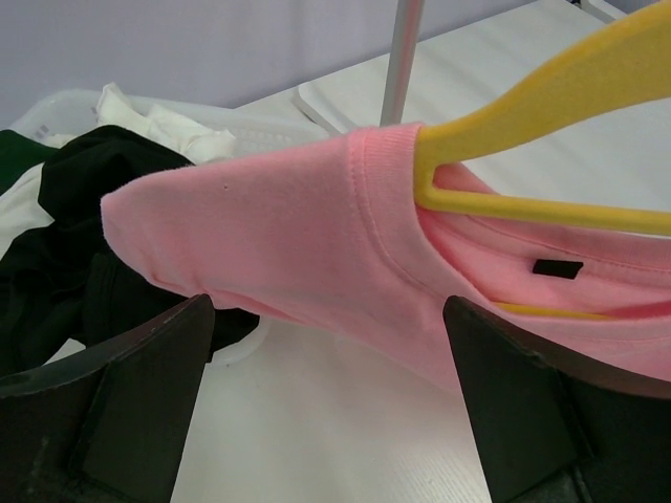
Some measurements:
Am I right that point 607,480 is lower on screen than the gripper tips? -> Yes.
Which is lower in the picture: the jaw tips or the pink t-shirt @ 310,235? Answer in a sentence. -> The jaw tips are lower in the picture.
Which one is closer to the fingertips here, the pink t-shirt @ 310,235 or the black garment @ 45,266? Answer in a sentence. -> Of the pink t-shirt @ 310,235 and the black garment @ 45,266, the one with less distance to the fingertips is the pink t-shirt.
